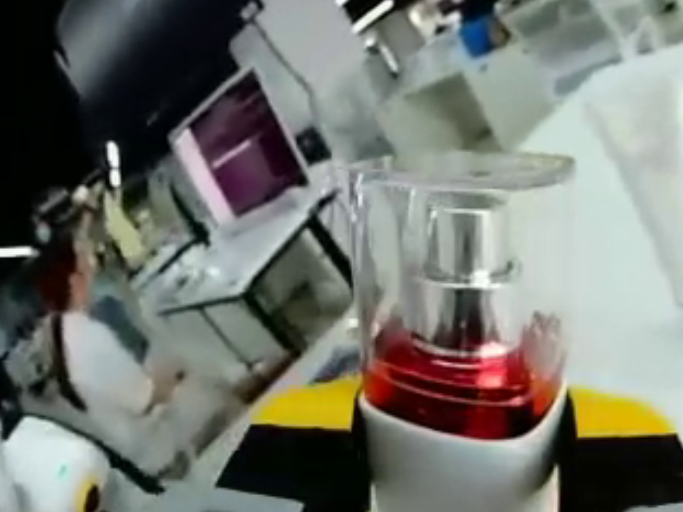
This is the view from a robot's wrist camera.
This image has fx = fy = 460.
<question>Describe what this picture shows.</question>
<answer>A clear bottle with red liquid and a silver top stands close to the camera, with a seated person, a desk and a monitor in the tilted, blurry room behind it.</answer>
<question>Which is farther from the spot the photo was taken from, point <207, 464> or point <429, 262>?</question>
<answer>Point <207, 464>.</answer>
<question>From the camera's point of view, is the spot seen at <457, 383> or point <258, 231> farther away?</question>
<answer>Point <258, 231>.</answer>
<question>Depth of point <154, 45> from the viewer?</question>
<answer>Roughly 28 inches.</answer>
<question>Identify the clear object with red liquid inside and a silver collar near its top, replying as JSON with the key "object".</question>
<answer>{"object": "bottle"}</answer>
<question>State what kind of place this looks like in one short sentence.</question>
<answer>It looks like an indoor workspace or lab with desks and a monitor.</answer>
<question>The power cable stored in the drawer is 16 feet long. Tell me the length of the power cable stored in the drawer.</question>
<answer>16 feet</answer>
<question>How much larger is the depth of point <574, 25> than that of point <374, 438>?</question>
<answer>Roughly 57 inches.</answer>
